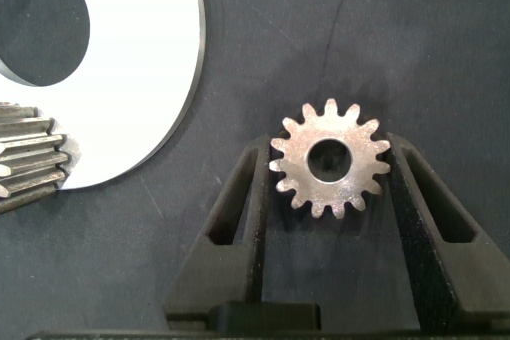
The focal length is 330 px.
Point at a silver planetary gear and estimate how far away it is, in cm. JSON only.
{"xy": [17, 156], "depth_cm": 11.6}
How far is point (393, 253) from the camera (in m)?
0.141
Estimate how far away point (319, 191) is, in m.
0.118
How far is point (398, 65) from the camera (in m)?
0.126
